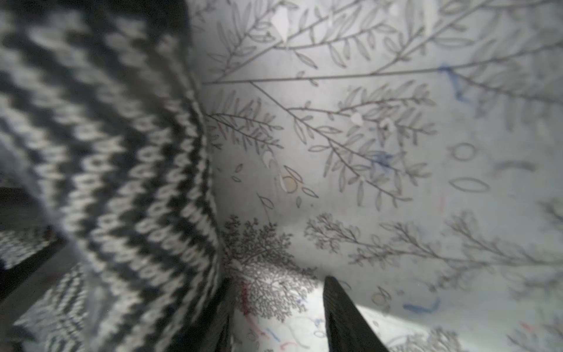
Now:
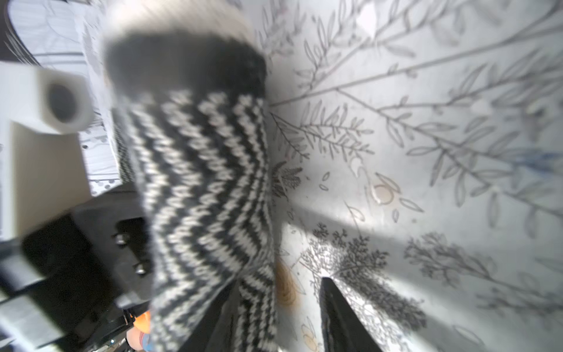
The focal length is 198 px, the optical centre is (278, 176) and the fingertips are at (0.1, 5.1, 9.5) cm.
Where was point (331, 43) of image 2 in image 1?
[246, 34]
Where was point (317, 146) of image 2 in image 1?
[230, 137]
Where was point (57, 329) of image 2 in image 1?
out of view
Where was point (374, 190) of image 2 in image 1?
[282, 180]
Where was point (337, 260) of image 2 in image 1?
[248, 248]
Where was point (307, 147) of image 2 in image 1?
[219, 137]
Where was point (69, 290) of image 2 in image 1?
out of view
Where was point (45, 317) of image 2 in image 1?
out of view
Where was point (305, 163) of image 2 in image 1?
[217, 153]
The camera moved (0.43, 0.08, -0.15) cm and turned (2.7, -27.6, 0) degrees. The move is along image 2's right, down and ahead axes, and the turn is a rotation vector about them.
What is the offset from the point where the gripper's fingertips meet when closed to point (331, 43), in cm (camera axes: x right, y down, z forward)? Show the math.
Same point in image 1: (246, 34)
Lens distortion: small
Corrected for the turn = (246, 34) rotated by (-2.7, 27.6, 0) degrees = (343, 42)
Disparity in x = 343 − 331 = 12 px
Pixels from centre = 343 − 278 = 65 px
Depth = (focal length × move right − pixels from centre × move ahead) ÷ disparity = (198 × 0.43 − 65 × (-0.15)) ÷ 12 = (85.14 − (-9.75)) ÷ 12 = 94.89 ÷ 12 = 7.9 cm
Right of the camera ≈ 2.1 cm
Down from the camera ≈ -5.0 cm
Offset = (right, down, depth) − fingertips = (2.1, -5.0, 7.9) − (0.1, 5.1, 9.5) = (2.0, -10.1, -1.6) cm
Between the fingers? no
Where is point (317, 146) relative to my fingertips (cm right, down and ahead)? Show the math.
Same point in image 1: (230, 137)
Lens distortion: small
Corrected for the turn = (230, 137) rotated by (-2.7, 27.6, 0) degrees = (327, 147)
Disparity in x = 327 − 317 = 10 px
Pixels from centre = 327 − 278 = 49 px
Depth = (focal length × move right − pixels from centre × move ahead) ÷ disparity = (198 × 0.43 − 49 × (-0.15)) ÷ 10 = (85.14 − (-7.35)) ÷ 10 = 92.49 ÷ 10 = 9.2 cm
Right of the camera = (x − centre x) × depth ÷ focal length = (317 − 278) × 9.2 ÷ 198 = 1.8 cm
Down from the camera = (y − centre y) × depth ÷ focal length = (146 − 176) × 9.2 ÷ 198 = -1.4 cm
Offset = (right, down, depth) − fingertips = (1.8, -1.4, 9.2) − (0.1, 5.1, 9.5) = (1.7, -6.5, -0.3) cm
Between the fingers? no
